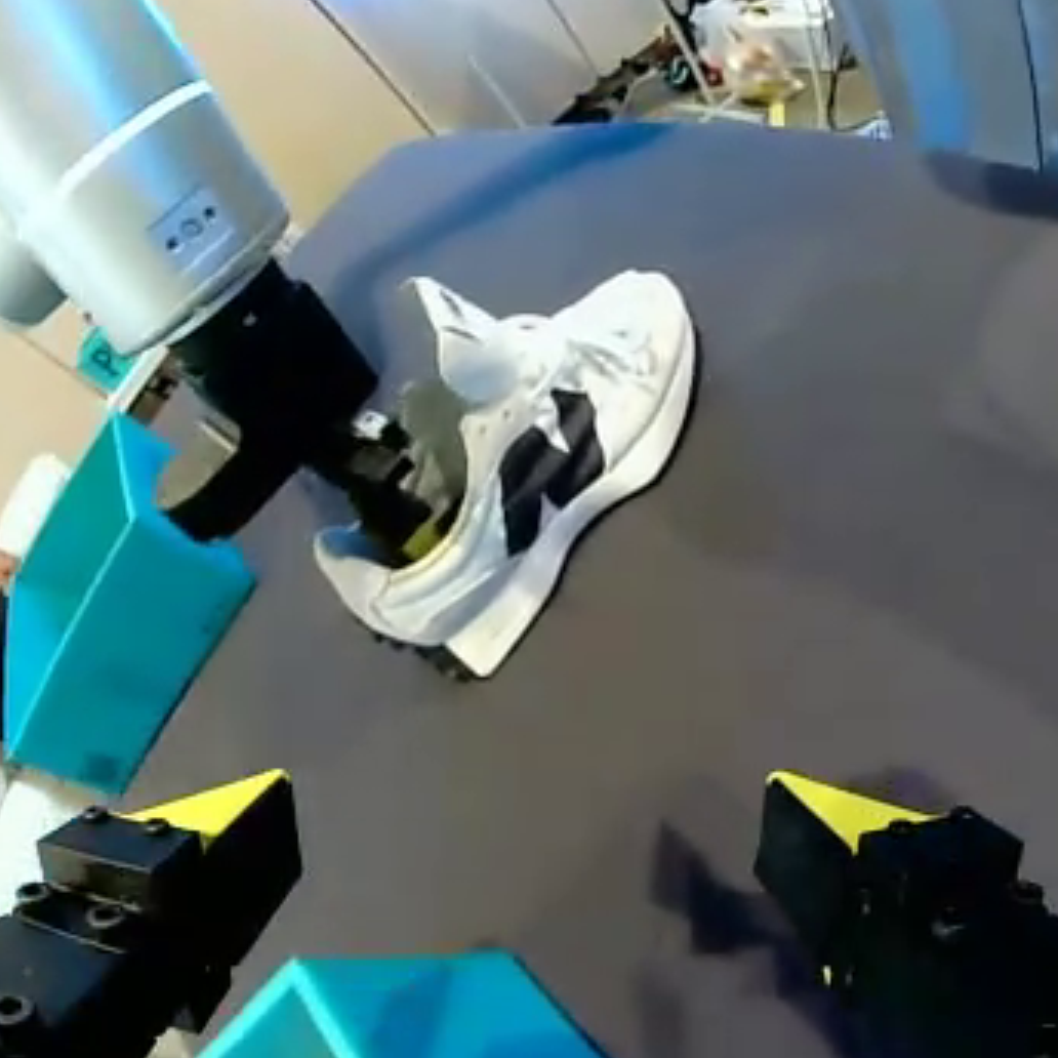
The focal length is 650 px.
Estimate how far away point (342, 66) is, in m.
1.754
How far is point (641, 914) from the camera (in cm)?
27.4
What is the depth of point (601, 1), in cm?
205.4
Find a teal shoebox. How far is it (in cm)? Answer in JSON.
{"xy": [118, 613], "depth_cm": 48.8}
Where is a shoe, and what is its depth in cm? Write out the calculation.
Position in the image: (576, 398)
Edges: (438, 651), (564, 308)
Size in the image = sqrt((564 - 438)^2 + (651 - 308)^2) = 365 px
Real size: about 21.2 cm
Distance = focal length * real size / size in the image = 650 * 21.2 / 365 = 37.8 cm
